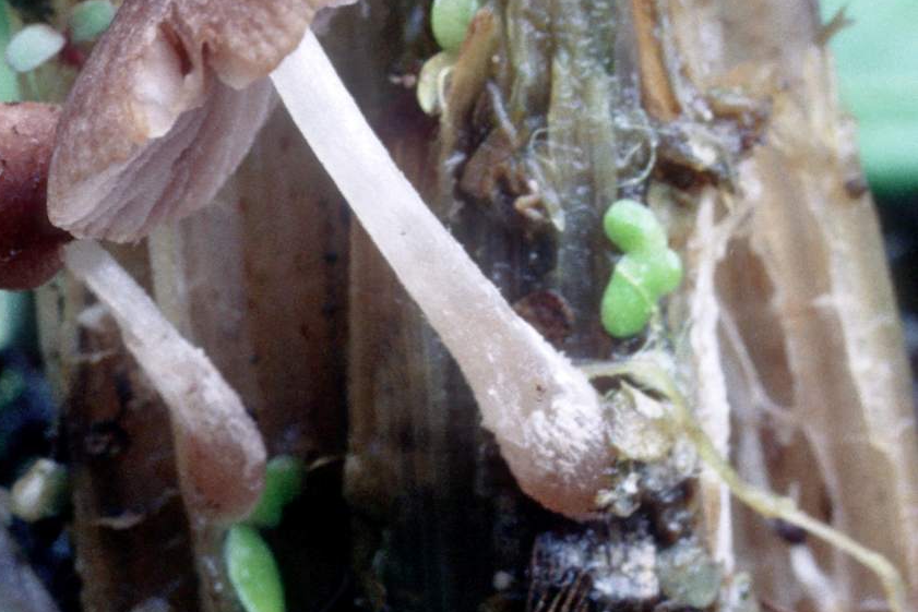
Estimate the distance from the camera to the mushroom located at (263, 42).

About 0.059 m.

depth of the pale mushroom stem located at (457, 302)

Approximately 0.069 m.

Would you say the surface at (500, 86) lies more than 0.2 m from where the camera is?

no

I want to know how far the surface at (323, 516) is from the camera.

0.080 m.

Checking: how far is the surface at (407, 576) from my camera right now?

Close to 0.076 m.

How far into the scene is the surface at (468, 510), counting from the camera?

Estimated at 0.074 m.

